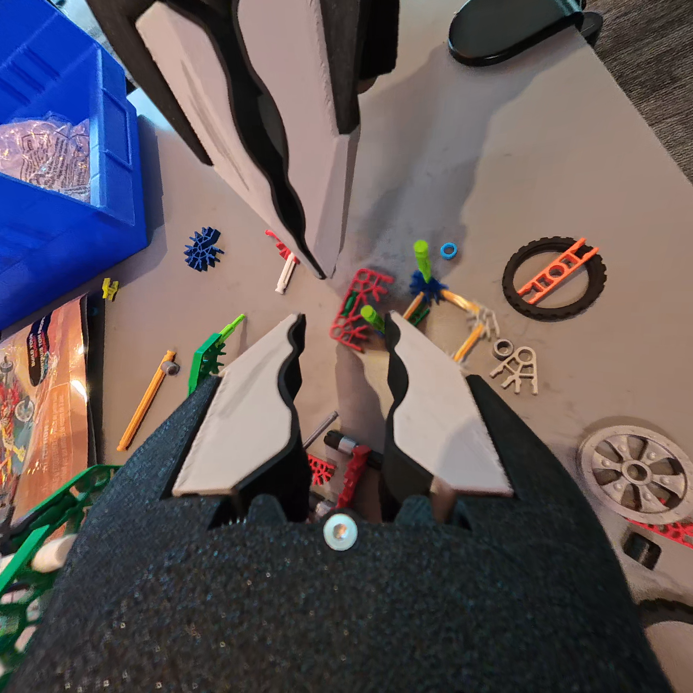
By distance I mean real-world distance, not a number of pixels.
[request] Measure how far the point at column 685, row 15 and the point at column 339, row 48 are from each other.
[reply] 147.6cm
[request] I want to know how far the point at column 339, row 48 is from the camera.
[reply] 7.8cm
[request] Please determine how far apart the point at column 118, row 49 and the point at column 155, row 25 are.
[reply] 2.0cm
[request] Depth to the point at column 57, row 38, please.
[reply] 26.5cm
